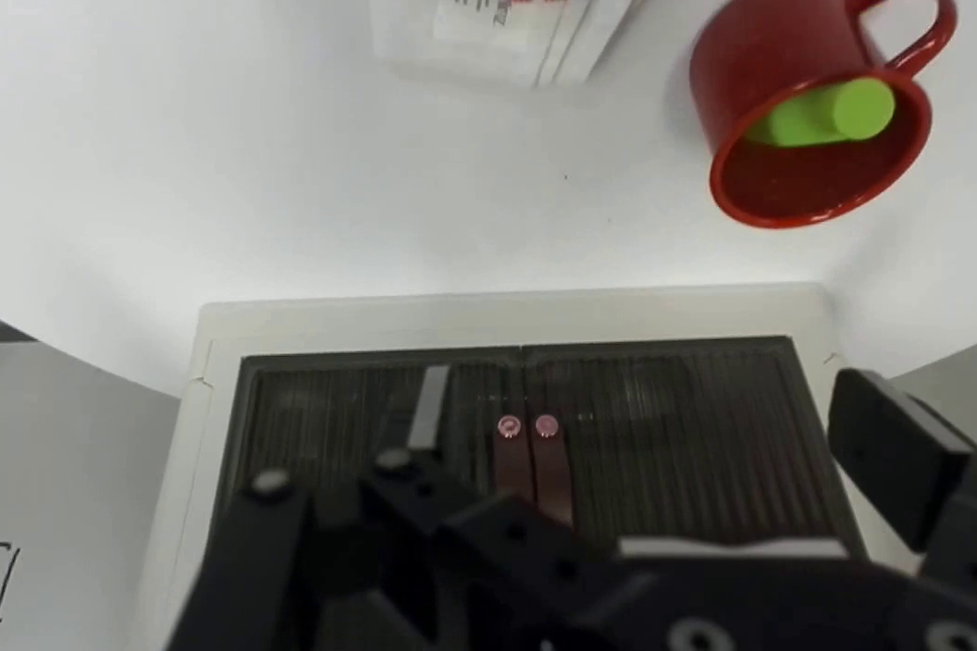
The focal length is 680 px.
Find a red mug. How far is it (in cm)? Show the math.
Position in the image: (785, 43)
Edges: (697, 106), (930, 106)
Size in the image = 930 - 697 = 233 px
Actual size ~ 8.8 cm
Depth = focal length * actual size / size in the image = 680 * 8.8 / 233 = 25.7 cm
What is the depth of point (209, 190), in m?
0.39
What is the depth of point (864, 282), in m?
0.49
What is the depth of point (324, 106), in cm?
34.3
